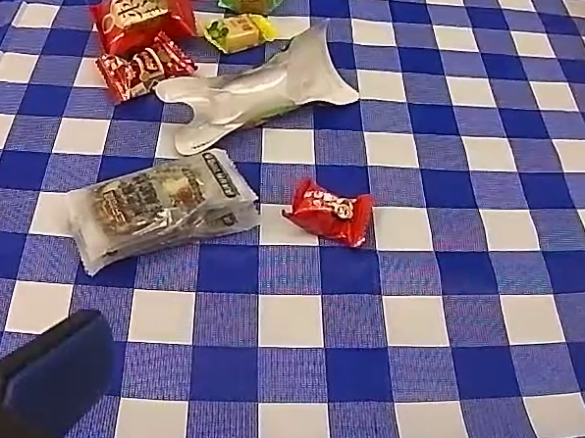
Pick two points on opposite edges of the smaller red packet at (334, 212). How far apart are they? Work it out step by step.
Actual span ≈ 3.8 cm
Edge pixels: (293, 199), (370, 224)
Span in the image = √((370 - 293)² + (224 - 199)²) = 81 px
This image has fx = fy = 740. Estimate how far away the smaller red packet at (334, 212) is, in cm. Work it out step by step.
Depth = focal length × actual span / span in the image = 740 × 3.8 / 81 = 34.7 cm
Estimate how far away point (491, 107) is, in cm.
43.3
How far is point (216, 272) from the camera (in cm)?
32.4
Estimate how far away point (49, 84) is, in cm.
40.1
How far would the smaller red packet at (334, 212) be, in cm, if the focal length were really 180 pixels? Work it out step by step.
Depth = focal length × actual span / span in the image = 180 × 3.8 / 81 = 8.4 cm
